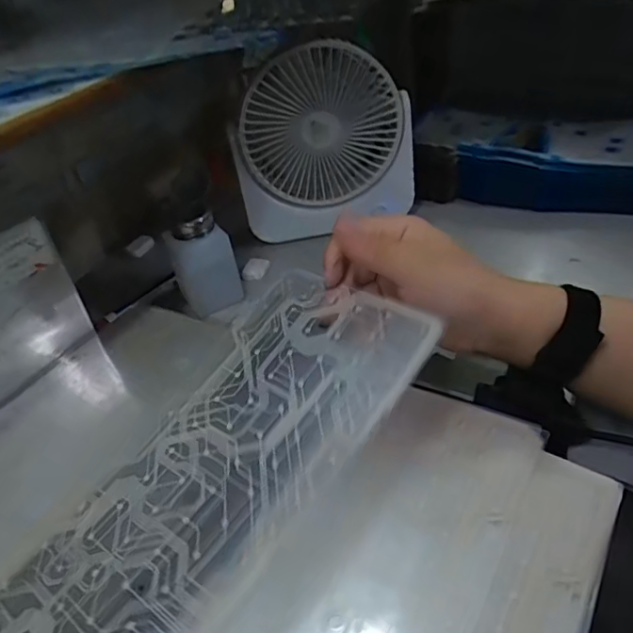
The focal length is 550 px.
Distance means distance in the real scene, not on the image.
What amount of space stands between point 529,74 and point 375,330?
1.950ft

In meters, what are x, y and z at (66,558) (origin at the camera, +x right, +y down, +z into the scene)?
(-0.124, 0.119, 0.272)

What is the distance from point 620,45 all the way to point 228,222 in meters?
0.512

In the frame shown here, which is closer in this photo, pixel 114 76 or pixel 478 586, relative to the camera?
pixel 478 586

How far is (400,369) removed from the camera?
31.1cm

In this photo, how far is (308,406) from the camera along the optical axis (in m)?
0.309

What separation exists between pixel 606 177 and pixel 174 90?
0.520 meters

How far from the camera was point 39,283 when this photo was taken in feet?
1.401

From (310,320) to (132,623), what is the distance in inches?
7.25

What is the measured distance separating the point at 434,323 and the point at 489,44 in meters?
0.576

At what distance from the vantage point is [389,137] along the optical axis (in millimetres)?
589

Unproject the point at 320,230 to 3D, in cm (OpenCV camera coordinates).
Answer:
(0.5, -9.9, 63.2)

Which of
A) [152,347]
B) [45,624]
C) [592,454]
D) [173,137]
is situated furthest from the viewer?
[173,137]

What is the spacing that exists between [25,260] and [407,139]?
1.272 feet

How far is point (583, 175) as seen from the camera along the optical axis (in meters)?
0.612

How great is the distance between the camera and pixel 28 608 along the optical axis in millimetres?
254

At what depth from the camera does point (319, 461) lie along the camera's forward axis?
28.5 centimetres

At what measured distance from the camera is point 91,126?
0.323 metres

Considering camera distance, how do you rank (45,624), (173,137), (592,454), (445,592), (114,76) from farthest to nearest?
(173,137) > (592,454) > (114,76) > (445,592) > (45,624)

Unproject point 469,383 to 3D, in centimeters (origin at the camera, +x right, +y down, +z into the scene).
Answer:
(12.0, 5.3, 43.1)

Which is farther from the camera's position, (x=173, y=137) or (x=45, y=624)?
(x=173, y=137)

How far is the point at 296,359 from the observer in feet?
1.080

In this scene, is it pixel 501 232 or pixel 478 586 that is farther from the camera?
pixel 501 232
